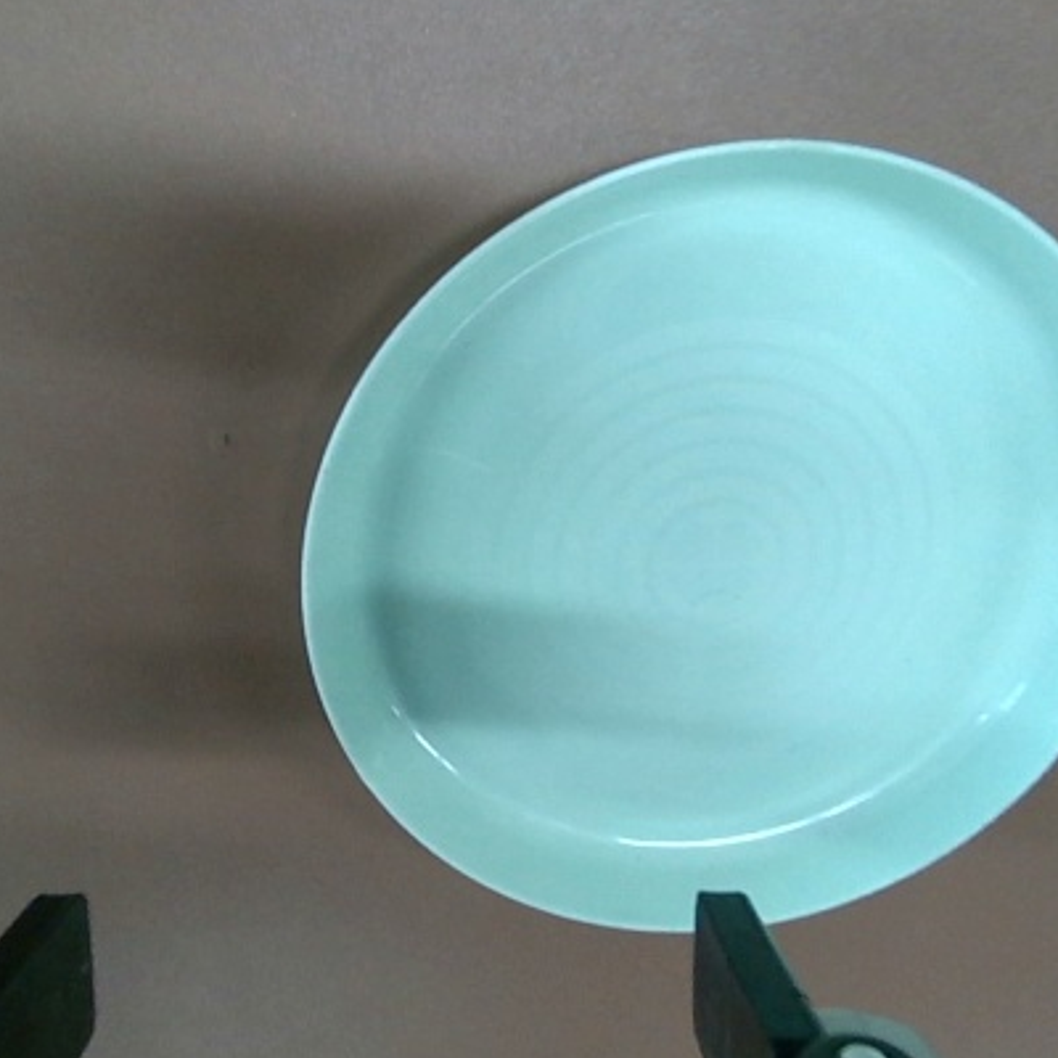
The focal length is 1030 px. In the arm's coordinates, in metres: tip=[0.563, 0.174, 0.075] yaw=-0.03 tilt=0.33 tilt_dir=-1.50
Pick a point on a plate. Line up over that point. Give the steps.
Plate: pixel (733, 511)
Going straight down, the gripper lands at: (400, 660)
Gap right in the image: about 0.076 m
Gap up in the image: about 0.033 m
Image right, in the arm's axes = (cos(yaw), sin(yaw)) = (cos(-0.03), sin(-0.03)) = (1.000, -0.030)
Image up, in the arm's axes = (-sin(yaw), cos(yaw)) = (0.030, 1.000)
Move = gap right * image right + gap up * image up = 0.076 * (1.000, -0.030) + 0.033 * (0.030, 1.000) = (0.077, 0.031) m
Target = tip + move = (0.563, 0.174) + (0.077, 0.031) = (0.640, 0.205) m
Length of the move = sqrt(0.077^2 + 0.031^2) = 0.083 m
Already lined up (within 0.02 m)? 0.083 >= 0.02, so no
